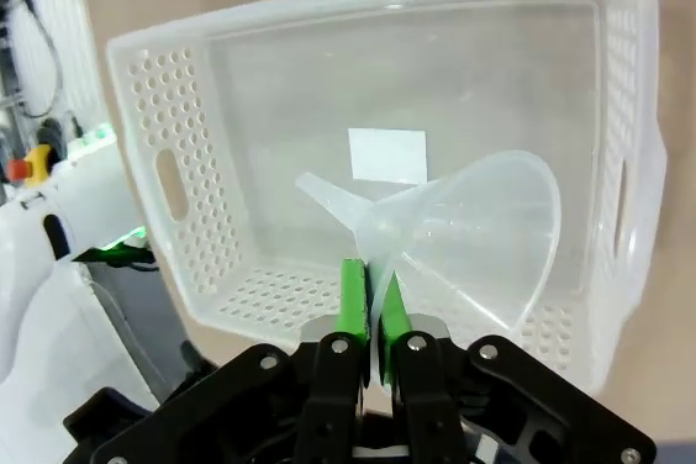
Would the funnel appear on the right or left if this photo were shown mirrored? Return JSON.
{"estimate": "left"}
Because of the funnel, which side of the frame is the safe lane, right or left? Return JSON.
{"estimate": "left"}
